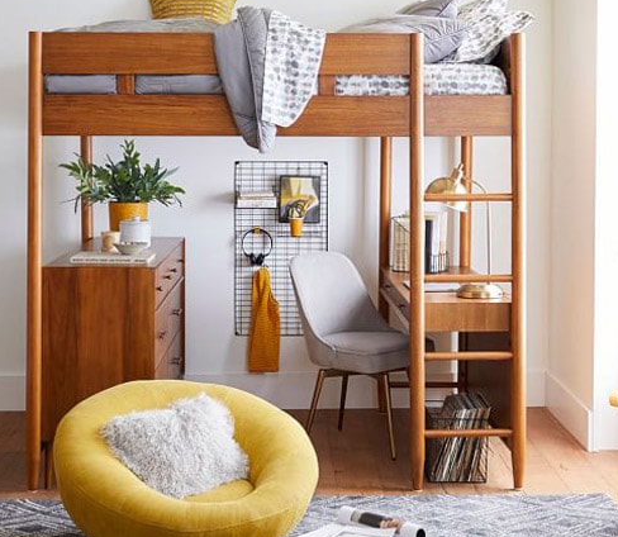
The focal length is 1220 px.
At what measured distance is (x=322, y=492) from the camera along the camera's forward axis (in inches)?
181

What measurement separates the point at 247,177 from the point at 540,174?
145 centimetres

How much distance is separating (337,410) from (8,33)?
243cm

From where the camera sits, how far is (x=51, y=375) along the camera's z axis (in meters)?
4.62

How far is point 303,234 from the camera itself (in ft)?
19.8

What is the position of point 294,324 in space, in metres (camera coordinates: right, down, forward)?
(-0.07, 0.28, 6.07)

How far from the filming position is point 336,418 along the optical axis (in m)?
5.90

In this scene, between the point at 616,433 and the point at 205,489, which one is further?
the point at 616,433

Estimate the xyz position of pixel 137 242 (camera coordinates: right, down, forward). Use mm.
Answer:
(-671, -102, 4789)

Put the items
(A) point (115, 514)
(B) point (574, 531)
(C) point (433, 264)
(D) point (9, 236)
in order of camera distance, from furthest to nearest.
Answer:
(D) point (9, 236)
(C) point (433, 264)
(B) point (574, 531)
(A) point (115, 514)

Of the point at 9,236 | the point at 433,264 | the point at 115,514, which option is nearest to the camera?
the point at 115,514

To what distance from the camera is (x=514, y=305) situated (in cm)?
458

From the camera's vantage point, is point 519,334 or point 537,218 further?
point 537,218

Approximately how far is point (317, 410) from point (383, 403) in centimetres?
74

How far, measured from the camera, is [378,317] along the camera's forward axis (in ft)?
18.3

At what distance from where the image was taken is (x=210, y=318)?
6.05 metres

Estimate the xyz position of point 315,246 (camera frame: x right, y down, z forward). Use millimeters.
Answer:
(35, -110, 6044)

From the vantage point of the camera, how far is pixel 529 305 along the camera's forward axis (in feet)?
19.8

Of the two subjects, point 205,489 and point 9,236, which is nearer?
point 205,489

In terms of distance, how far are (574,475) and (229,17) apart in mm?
2635

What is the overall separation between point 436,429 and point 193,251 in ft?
6.02

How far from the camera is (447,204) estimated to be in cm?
543

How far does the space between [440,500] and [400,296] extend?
1.01m
